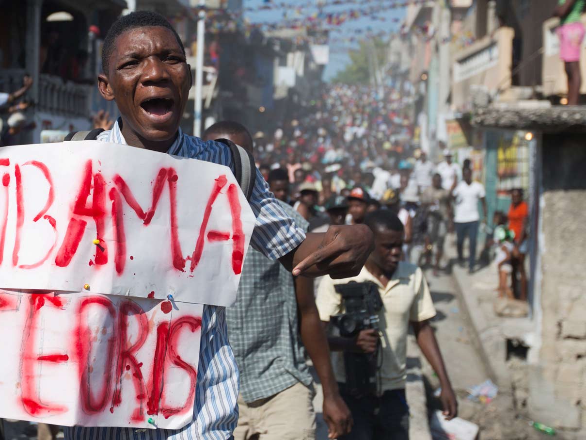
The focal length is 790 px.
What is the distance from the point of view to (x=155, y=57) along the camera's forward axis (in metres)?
1.92

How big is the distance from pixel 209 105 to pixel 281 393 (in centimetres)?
2166

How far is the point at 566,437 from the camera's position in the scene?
8418mm

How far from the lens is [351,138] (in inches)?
1345

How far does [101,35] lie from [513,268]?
9999mm

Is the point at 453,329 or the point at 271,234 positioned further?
the point at 453,329

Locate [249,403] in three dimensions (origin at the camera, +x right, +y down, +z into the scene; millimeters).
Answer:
(-189, 797, 3435)

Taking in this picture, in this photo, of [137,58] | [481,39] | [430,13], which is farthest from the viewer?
[430,13]

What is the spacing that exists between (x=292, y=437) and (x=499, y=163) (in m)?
12.7

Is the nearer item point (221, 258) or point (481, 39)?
point (221, 258)

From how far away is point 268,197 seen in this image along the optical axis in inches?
85.9

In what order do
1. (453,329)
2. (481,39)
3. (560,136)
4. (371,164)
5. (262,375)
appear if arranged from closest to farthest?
1. (262,375)
2. (560,136)
3. (453,329)
4. (481,39)
5. (371,164)

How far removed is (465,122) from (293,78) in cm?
3049

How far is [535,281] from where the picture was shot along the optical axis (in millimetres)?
9237

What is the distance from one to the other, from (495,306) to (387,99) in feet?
133

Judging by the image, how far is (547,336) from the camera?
8.85m

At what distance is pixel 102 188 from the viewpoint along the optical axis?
5.99 feet

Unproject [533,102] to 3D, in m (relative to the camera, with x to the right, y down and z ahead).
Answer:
(3.14, -1.54, 10.37)

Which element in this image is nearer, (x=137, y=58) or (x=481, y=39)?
(x=137, y=58)

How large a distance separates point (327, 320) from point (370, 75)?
69.8 m

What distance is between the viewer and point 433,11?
2974 cm

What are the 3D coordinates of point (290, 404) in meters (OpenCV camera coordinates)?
(-0.01, 0.79, 3.39)

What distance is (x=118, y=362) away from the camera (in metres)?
1.84
